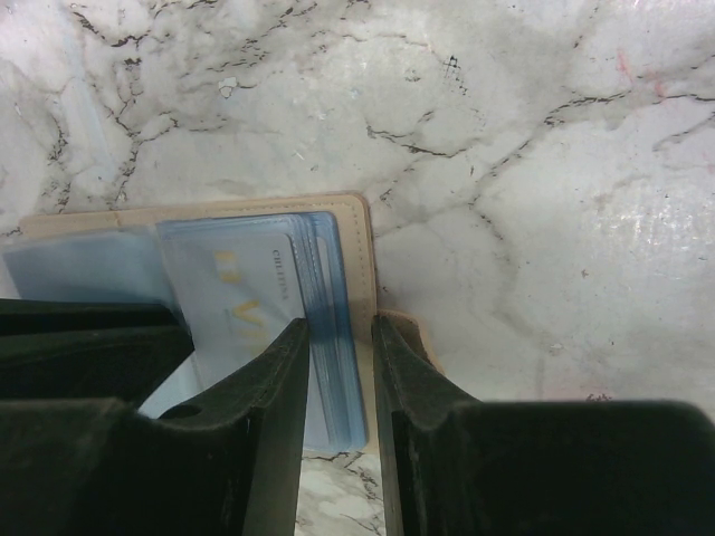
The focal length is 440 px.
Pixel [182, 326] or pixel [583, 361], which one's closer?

pixel [583, 361]

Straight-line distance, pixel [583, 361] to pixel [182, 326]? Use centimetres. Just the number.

14.5

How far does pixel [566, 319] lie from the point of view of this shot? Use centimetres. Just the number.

13.4

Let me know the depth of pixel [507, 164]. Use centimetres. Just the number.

12.3

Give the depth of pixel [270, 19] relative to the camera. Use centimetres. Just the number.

12.9

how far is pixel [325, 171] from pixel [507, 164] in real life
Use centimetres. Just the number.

5.6

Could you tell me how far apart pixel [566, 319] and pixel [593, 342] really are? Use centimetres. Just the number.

1.1

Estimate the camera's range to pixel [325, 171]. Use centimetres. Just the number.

14.1

